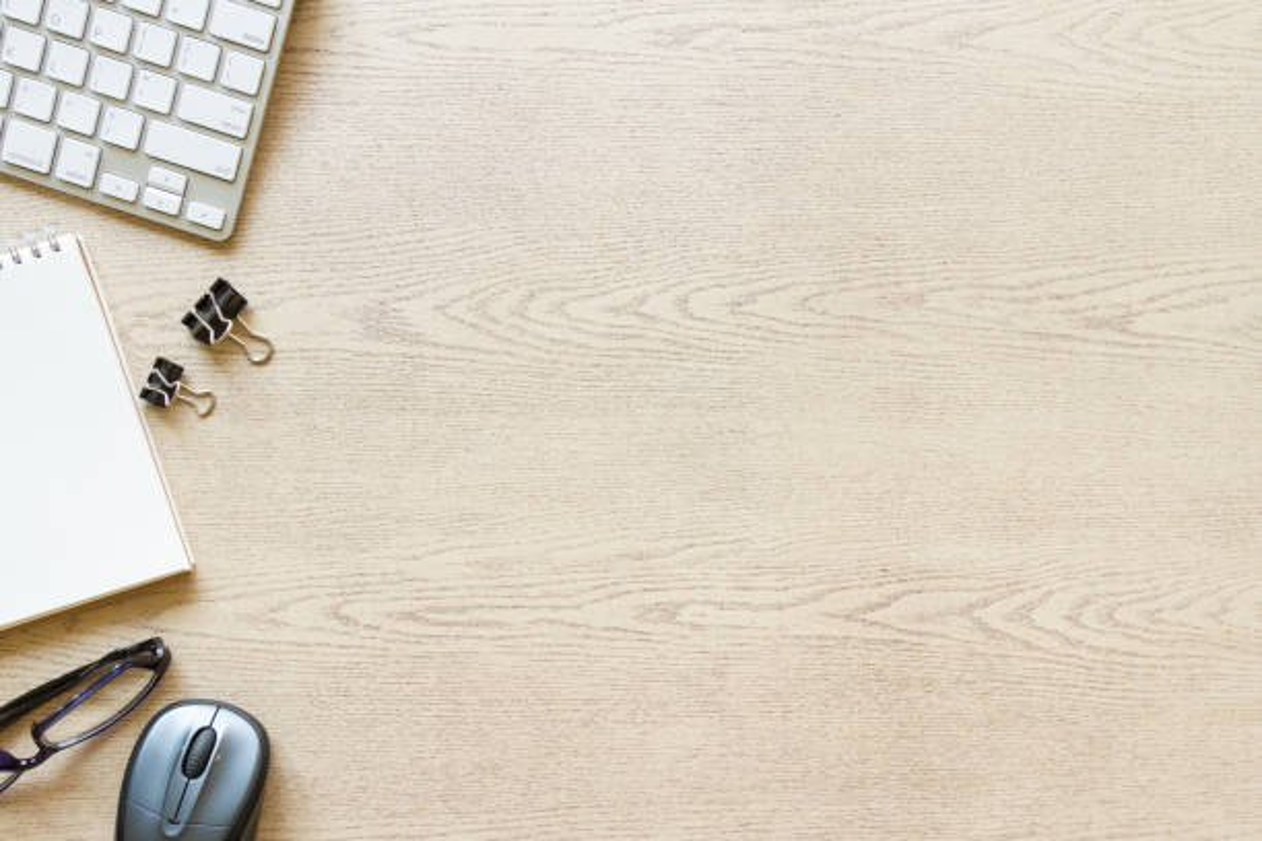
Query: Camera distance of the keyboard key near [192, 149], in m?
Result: roughly 0.698 metres
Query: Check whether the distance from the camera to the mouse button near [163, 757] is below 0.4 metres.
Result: no
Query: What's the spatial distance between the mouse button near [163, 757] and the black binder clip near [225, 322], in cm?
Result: roughly 18.0 centimetres
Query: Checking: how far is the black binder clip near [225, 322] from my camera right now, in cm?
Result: roughly 70.1 centimetres
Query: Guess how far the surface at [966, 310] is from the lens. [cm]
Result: roughly 72.6 centimetres
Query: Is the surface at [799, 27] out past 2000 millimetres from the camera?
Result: no
